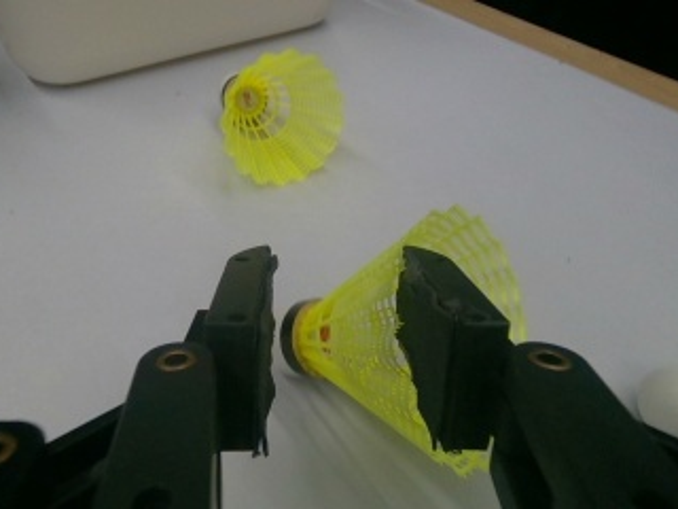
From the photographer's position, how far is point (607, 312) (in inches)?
7.94

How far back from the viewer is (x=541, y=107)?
0.314 metres

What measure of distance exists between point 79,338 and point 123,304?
2.1cm

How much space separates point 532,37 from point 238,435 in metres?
0.454

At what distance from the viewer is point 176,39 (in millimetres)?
302

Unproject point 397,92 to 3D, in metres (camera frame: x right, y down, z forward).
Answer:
(0.038, -0.109, 0.313)

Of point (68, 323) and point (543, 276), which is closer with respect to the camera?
point (68, 323)

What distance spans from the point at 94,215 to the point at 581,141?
0.915 feet

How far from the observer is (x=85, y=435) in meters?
0.061

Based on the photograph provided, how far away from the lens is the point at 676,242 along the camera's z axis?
0.236 meters

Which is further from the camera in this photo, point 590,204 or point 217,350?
point 590,204

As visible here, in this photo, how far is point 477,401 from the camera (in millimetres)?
78

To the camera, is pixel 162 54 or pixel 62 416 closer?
pixel 62 416

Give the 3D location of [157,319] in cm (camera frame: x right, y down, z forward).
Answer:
(-7.2, 2.6, 17.7)

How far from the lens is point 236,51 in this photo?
1.094 feet

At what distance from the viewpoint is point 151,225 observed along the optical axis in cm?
21.1

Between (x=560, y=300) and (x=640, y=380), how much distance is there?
0.040 meters

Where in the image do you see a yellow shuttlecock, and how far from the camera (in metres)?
(380, 319), 0.114 metres
